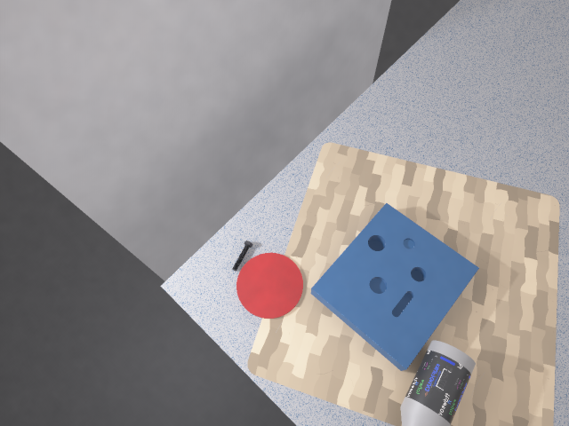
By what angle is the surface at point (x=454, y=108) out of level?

about 0 degrees

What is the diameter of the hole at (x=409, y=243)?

about 0.017 m

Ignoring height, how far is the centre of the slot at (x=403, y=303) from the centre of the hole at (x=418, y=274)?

about 0.050 m

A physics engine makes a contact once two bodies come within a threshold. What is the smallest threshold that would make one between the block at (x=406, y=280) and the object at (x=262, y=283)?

about 0.013 m

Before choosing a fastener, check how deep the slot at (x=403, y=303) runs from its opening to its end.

about 0.009 m

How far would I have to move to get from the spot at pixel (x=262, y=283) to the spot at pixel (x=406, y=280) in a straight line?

about 0.209 m

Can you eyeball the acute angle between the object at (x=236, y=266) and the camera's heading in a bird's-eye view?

about 30 degrees

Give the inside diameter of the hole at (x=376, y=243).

about 0.026 m

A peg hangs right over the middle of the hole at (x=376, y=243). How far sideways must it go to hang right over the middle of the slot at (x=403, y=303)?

about 0.094 m

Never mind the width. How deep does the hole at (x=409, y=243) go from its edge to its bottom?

about 0.004 m

